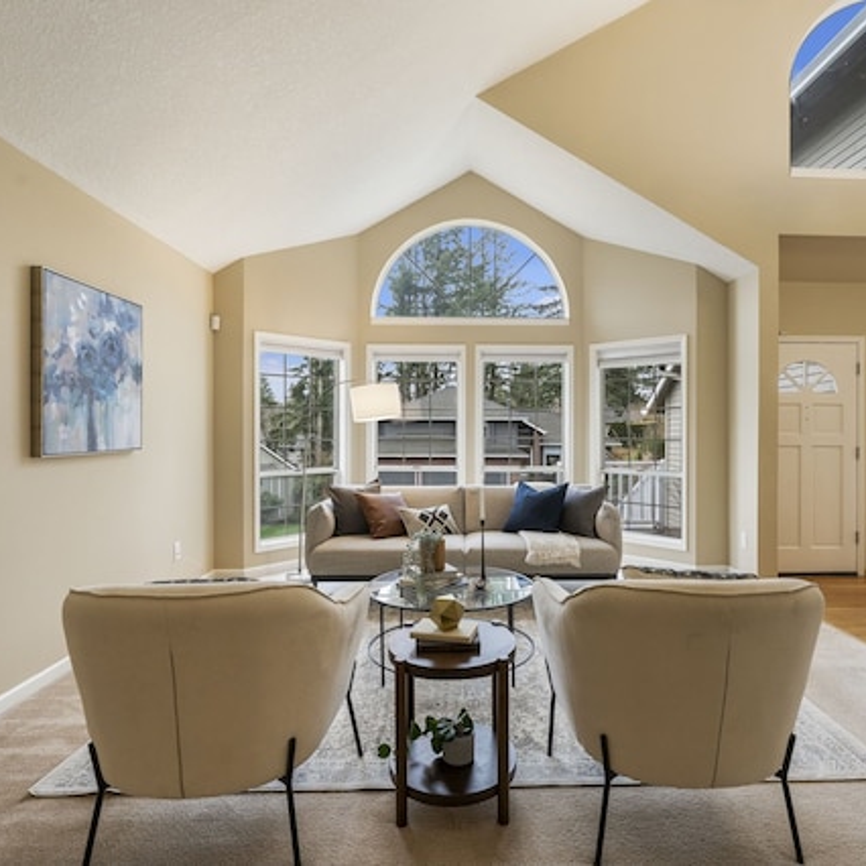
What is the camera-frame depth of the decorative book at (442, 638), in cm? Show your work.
Edge pixels: (410, 632), (478, 632)
Real size across the view ≈ 22.7 cm
Apparent size = 478 - 410 = 68 px
Focal length ≈ 630 px
Depth = focal length * real size / apparent size = 630 * 22.7 / 68 = 210.3 cm
